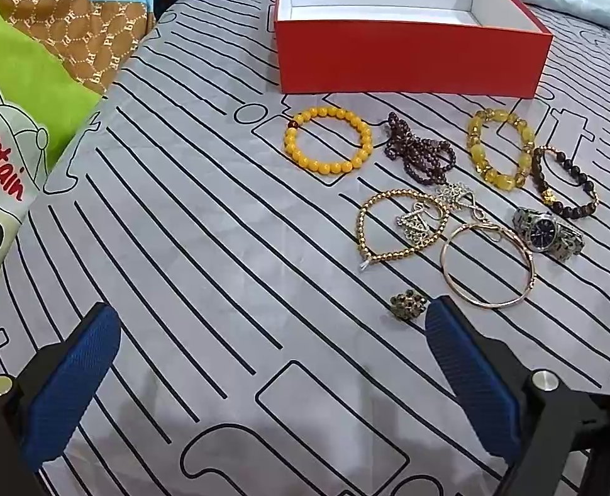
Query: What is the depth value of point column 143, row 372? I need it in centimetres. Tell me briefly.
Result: Point column 143, row 372 lies at roughly 18.5 centimetres from the camera.
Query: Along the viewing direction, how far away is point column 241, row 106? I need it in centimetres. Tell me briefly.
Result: Point column 241, row 106 lies at roughly 28.8 centimetres from the camera.
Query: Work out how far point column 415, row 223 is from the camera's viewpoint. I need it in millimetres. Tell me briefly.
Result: Point column 415, row 223 is at a depth of 228 millimetres.
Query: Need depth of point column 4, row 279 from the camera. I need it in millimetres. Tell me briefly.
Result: Point column 4, row 279 appears at a camera distance of 209 millimetres.
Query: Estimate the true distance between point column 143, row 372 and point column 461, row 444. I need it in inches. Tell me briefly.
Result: The distance from point column 143, row 372 to point column 461, row 444 is 6.5 inches.
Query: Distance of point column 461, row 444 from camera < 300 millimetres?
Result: Yep.
